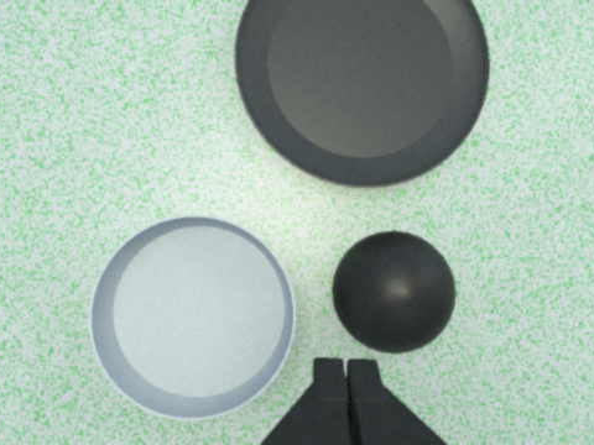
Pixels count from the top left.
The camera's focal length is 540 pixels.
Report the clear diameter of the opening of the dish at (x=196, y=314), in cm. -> 9
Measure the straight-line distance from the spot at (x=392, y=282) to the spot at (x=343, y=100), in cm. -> 11
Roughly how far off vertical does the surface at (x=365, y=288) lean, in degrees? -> 52
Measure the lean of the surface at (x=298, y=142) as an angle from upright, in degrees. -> 70
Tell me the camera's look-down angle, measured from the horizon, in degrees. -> 85
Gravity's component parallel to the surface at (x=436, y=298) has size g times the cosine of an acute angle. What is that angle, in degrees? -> 63
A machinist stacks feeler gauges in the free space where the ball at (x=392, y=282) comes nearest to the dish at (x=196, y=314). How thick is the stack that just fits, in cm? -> 2
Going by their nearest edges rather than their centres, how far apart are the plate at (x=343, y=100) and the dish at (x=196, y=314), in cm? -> 4
